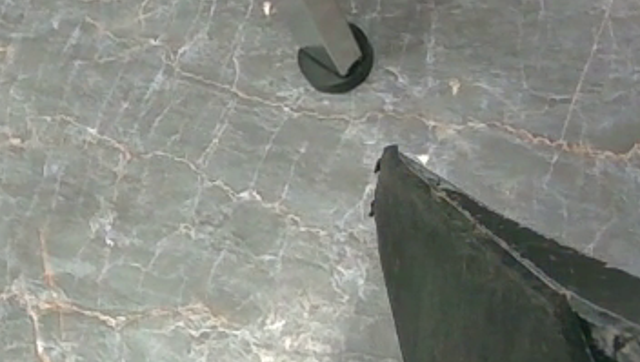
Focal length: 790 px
camera range to the point at 242,224	25 centimeters
camera range to the point at 88,51	29 centimeters
camera range to the point at 404,222	13 centimeters
camera range to the point at 460,181	23 centimeters
camera range to the point at 584,0	24 centimeters
camera range to the point at 77,313	26 centimeters
